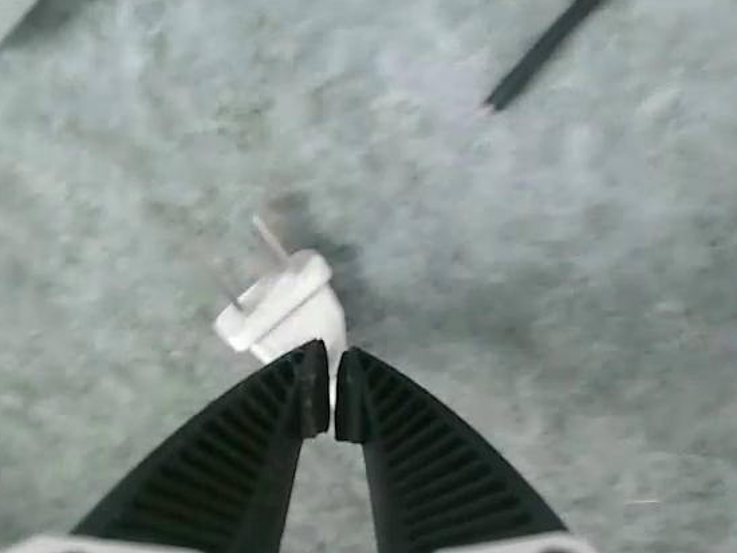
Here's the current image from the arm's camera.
Q1. What distance separates the small white two-prong plug at 279,309 from the camera? Reply in plain English.
A1. Measured from the camera, the small white two-prong plug at 279,309 is 12.4 centimeters away.

Q2. Depth reading at the grey carpet at 580,280? Reply in plain English.
A2. In camera coordinates, the grey carpet at 580,280 has a depth of 11.9 centimeters.

Q3. Can you tell how far pixel 634,110 is from the camera? Reply in plain English.
A3. The estimated depth of pixel 634,110 from the camera is 10.2 centimeters.

Q4. Let me know the depth of pixel 101,91. Reply in plain English.
A4. The picture puts pixel 101,91 at a depth of 11.2 centimeters.

